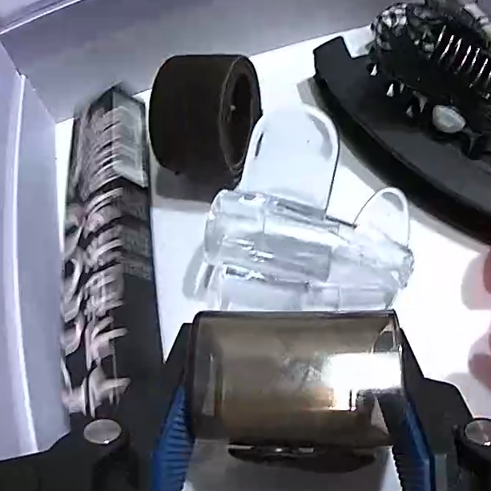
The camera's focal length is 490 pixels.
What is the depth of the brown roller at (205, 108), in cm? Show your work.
True span ~ 4.2 cm
Endpoints: (205, 54), (205, 186)
Span in pixels = 186 - 54 = 132 px
Distance = focal length * true span / span in pixels = 490 * 4.2 / 132 = 15.6 cm
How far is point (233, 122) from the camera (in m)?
0.153
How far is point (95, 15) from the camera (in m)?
0.165
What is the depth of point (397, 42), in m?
0.155
